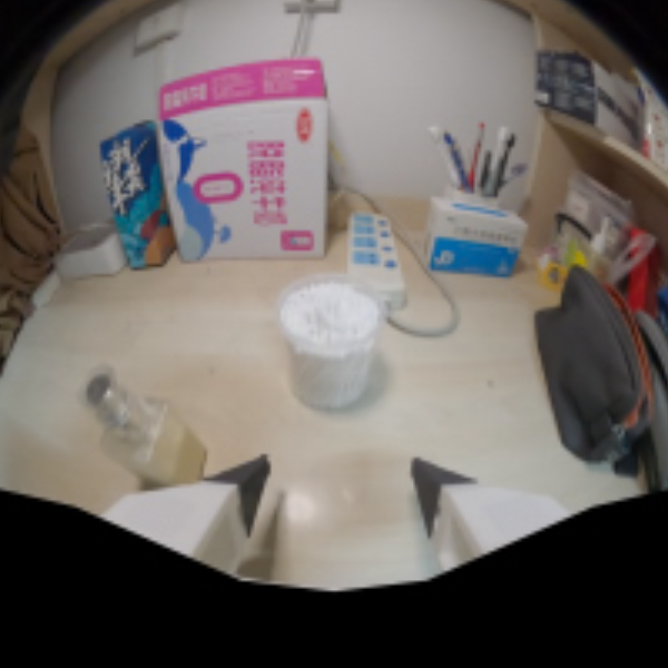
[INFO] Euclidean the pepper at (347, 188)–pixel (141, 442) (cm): not visible
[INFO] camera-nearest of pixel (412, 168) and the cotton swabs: cotton swabs
